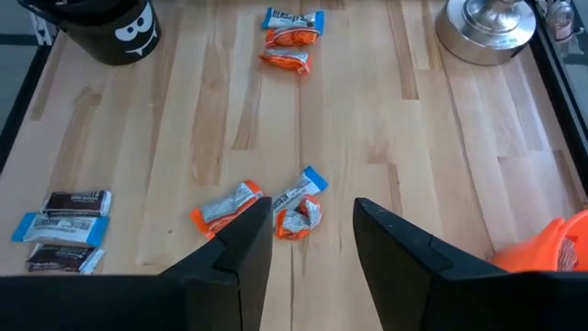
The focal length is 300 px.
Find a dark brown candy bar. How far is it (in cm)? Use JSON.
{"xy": [83, 203], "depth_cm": 34.3}
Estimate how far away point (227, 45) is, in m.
0.447
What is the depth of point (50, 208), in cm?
34.2
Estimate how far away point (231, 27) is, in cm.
46.0
